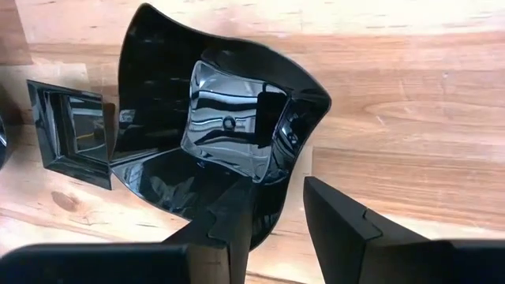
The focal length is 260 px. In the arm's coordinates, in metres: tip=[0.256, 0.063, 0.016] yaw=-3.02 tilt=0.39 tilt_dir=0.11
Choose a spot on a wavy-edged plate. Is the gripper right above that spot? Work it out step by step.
Wavy-edged plate: pixel (229, 125)
Where the gripper would land: (282, 185)
Offset right in the image ≈ -0.031 m
Offset up in the image ≈ 0.019 m
Image right, in the arm's axes = (cos(yaw), sin(yaw)) = (cos(-3.02), sin(-3.02)) = (-0.993, -0.121)
Image up, in the arm's axes = (-sin(yaw), cos(yaw)) = (0.121, -0.993)
Move = offset right × image right + offset up × image up = -0.031 × (-0.993, -0.121) + 0.019 × (0.121, -0.993) = (0.033, -0.015) m
New position = tip + move = (0.256, 0.063) + (0.033, -0.015) = (0.289, 0.048) m
Length of the move = √(0.033² + (-0.015)²) = 0.036 m
Lined up (within 0.02 m)? 0.036 ≥ 0.02, so no
